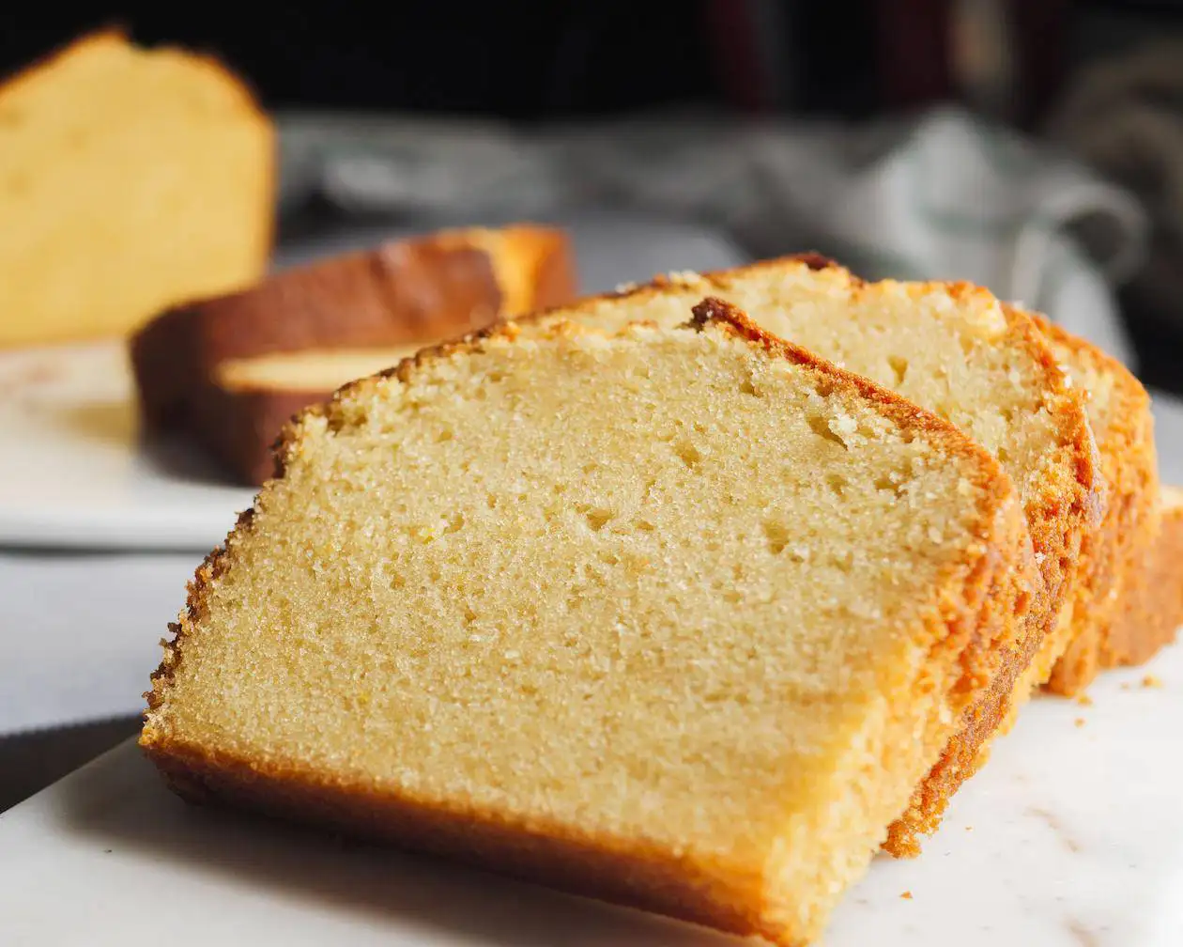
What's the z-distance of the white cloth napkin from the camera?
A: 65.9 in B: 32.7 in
B
